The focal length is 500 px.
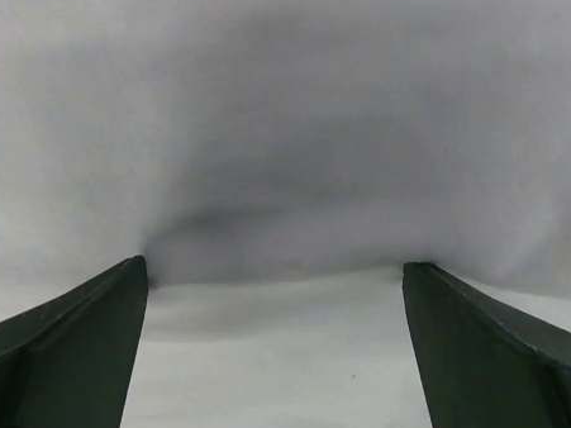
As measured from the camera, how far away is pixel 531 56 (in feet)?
0.37

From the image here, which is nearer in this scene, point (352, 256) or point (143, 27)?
point (143, 27)

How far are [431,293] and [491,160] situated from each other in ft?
0.12

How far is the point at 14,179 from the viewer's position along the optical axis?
140 millimetres

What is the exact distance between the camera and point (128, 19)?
0.11 metres

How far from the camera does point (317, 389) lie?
0.627ft

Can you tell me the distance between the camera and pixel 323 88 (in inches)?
4.68

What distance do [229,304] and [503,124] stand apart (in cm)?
9.9

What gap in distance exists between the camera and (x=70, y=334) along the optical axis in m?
0.09

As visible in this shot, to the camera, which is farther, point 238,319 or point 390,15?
point 238,319

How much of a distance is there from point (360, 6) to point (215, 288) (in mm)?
96

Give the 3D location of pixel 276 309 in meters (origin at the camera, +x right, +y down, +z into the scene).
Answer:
(-0.003, 0.032, 0.166)

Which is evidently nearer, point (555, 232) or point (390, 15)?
point (390, 15)

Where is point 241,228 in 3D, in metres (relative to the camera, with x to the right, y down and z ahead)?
(-0.013, 0.004, 0.146)

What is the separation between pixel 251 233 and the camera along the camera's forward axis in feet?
0.48

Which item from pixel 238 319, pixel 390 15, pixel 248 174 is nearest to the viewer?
pixel 390 15

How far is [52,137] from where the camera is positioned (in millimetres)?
131

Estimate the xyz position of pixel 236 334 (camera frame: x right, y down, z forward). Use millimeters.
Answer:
(-17, 42, 175)

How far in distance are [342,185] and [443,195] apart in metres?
0.03

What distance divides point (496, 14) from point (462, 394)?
8.1cm

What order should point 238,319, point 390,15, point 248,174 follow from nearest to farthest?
point 390,15 < point 248,174 < point 238,319

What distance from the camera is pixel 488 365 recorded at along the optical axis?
0.296ft

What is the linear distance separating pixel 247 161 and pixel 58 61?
0.05 meters
